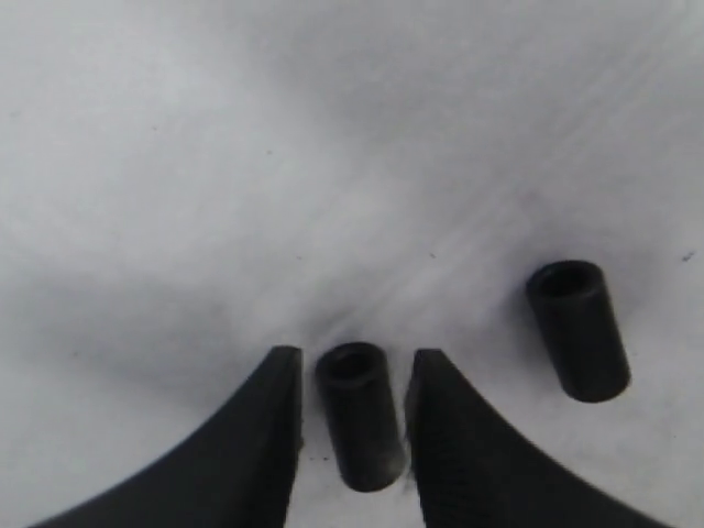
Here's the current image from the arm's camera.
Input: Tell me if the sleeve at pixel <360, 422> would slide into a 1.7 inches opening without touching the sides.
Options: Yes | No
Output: Yes
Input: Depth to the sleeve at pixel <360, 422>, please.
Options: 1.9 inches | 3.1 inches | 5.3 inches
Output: 5.3 inches
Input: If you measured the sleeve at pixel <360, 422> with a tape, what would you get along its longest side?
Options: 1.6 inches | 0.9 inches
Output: 1.6 inches
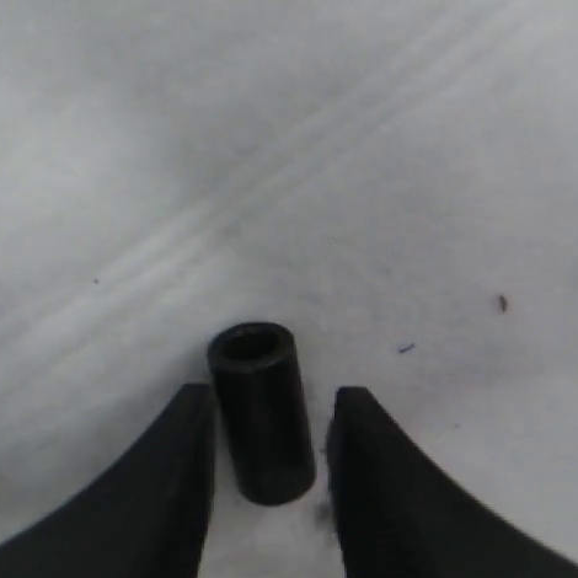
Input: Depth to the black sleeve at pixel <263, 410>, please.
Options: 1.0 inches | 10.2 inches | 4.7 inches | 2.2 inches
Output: 4.7 inches
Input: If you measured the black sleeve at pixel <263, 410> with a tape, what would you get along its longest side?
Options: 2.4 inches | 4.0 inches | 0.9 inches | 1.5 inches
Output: 1.5 inches
